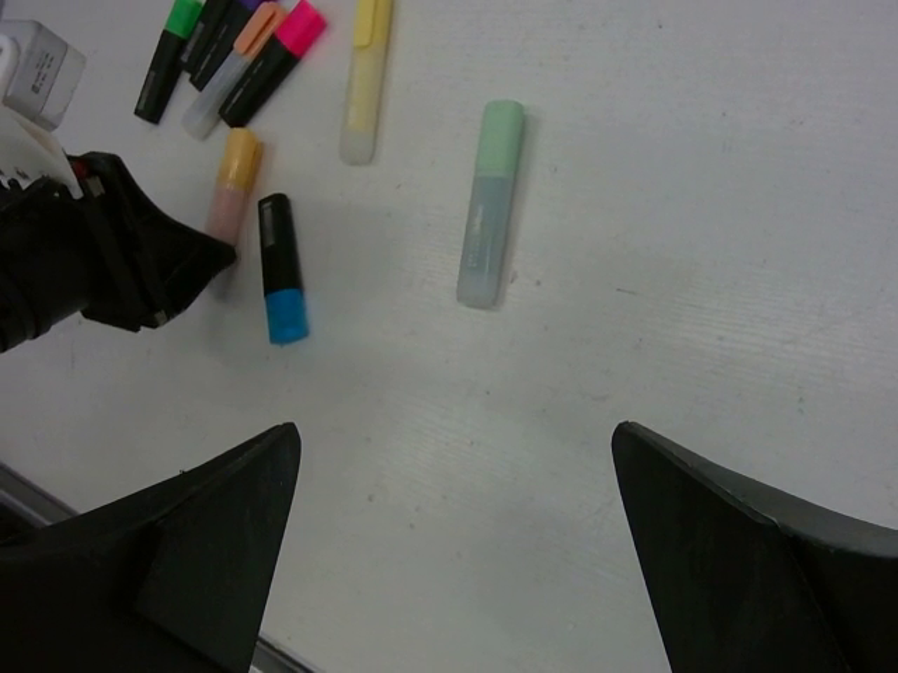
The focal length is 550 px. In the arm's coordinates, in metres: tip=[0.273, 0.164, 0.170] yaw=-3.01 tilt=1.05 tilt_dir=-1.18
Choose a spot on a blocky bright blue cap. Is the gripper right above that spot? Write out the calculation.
Blocky bright blue cap: at (285, 304)
Spot straight below the gripper: (581, 409)
Offset right in the image: about -0.189 m
Offset up in the image: about 0.069 m
Image right, in the arm's axes = (cos(yaw), sin(yaw)) = (cos(-3.01), sin(-3.01)) = (-0.991, -0.131)
Image up, in the arm's axes = (-sin(yaw), cos(yaw)) = (0.131, -0.991)
Move = offset right * image right + offset up * image up = -0.189 * (-0.991, -0.131) + 0.069 * (0.131, -0.991) = (0.196, -0.044) m
Target = tip + move = (0.273, 0.164) + (0.196, -0.044) = (0.469, 0.120) m
Length of the move = sqrt(0.196^2 + (-0.044)^2) = 0.201 m
Lined up (within 0.02 m)? 0.201 >= 0.02, so no
